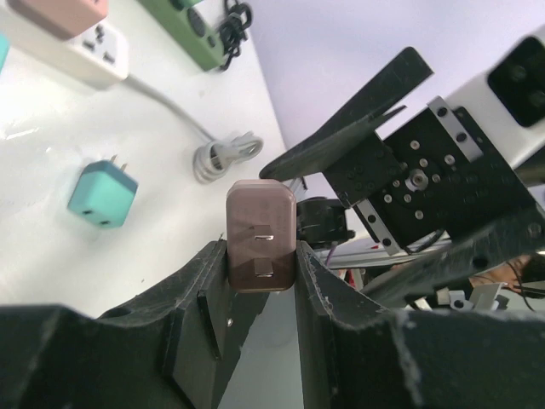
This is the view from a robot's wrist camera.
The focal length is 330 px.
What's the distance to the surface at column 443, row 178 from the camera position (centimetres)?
21.4cm
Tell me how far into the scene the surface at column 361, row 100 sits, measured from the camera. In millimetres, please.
201mm
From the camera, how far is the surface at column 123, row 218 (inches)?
11.2in
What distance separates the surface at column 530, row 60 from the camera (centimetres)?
17.4cm
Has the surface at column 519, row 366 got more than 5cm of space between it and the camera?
no
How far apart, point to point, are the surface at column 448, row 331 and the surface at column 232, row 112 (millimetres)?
559mm
